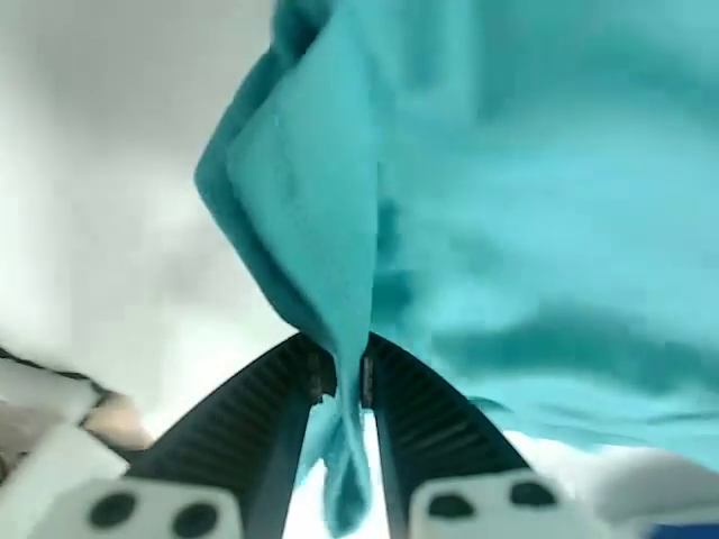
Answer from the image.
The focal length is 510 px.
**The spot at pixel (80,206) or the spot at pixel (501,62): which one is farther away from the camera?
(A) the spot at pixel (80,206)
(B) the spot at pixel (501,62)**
(A) the spot at pixel (80,206)

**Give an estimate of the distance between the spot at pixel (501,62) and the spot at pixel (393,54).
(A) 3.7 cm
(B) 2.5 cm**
(B) 2.5 cm

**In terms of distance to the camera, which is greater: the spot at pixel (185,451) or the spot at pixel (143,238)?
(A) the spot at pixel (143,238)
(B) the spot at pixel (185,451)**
(A) the spot at pixel (143,238)

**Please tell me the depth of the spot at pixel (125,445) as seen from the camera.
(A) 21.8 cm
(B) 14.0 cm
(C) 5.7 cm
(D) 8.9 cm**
(A) 21.8 cm

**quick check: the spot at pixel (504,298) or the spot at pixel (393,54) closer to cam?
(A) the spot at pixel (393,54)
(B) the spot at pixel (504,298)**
(A) the spot at pixel (393,54)

